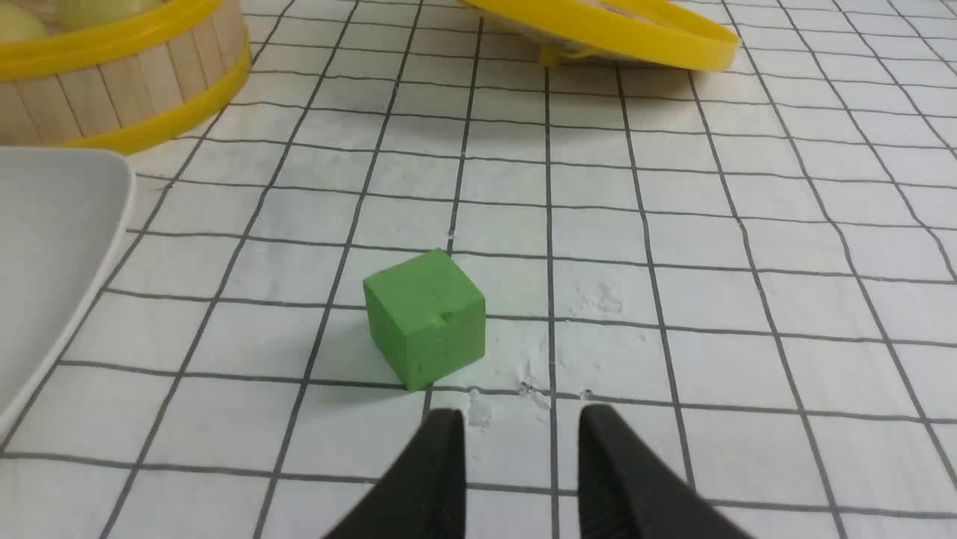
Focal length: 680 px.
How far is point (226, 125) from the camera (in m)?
0.395
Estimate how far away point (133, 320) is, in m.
0.284
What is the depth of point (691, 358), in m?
0.281
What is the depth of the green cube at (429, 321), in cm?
26.6
